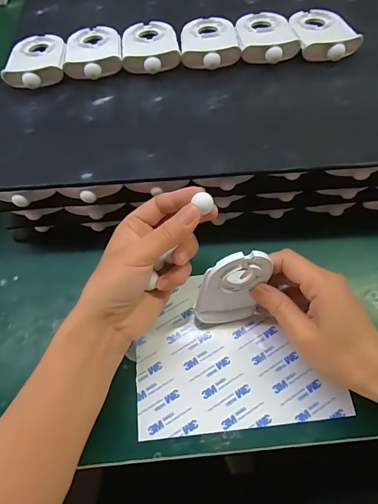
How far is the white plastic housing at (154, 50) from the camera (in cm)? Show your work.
Edge pixels: (122, 51), (180, 52)
Real size ≈ 6.0 cm
Size in pixels = √((180 − 122)² + (52 − 51)²) = 58 px
Focal length ≈ 340 px
Depth = focal length × real size ÷ size in pixels = 340 × 6.0 ÷ 58 = 35.2 cm
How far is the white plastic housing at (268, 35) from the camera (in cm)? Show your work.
Edge pixels: (238, 40), (299, 40)
Real size ≈ 6.3 cm
Size in pixels = 299 − 238 = 61 px
Depth = focal length × real size ÷ size in pixels = 340 × 6.3 ÷ 61 = 35.1 cm
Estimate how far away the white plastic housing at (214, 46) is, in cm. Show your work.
Edge pixels: (180, 44), (239, 44)
Real size ≈ 6.0 cm
Size in pixels = 239 − 180 = 59 px
Depth = focal length × real size ÷ size in pixels = 340 × 6.0 ÷ 59 = 34.6 cm
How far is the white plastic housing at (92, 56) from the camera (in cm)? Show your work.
Edge pixels: (65, 54), (121, 53)
Real size ≈ 5.8 cm
Size in pixels = √((121 − 65)² + (54 − 53)²) = 56 px
Depth = focal length × real size ÷ size in pixels = 340 × 5.8 ÷ 56 = 35.2 cm
